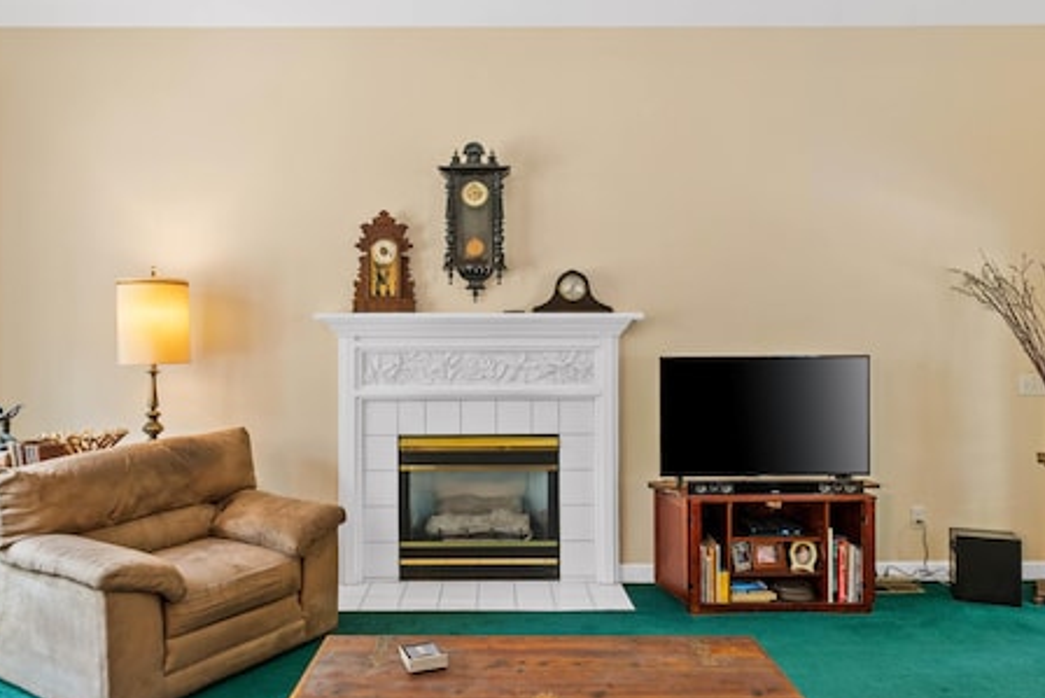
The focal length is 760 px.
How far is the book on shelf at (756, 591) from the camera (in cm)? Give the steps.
Endpoints: (730, 593), (776, 593)
True size ~ 22.1 cm
Size in the image = 776 - 730 = 46 px
Depth = focal length * true size / size in the image = 760 * 22.1 / 46 = 365.1 cm
